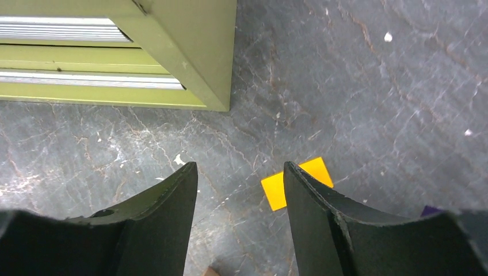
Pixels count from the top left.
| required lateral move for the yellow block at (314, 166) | Right |
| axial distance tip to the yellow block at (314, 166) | 2.7 centimeters |
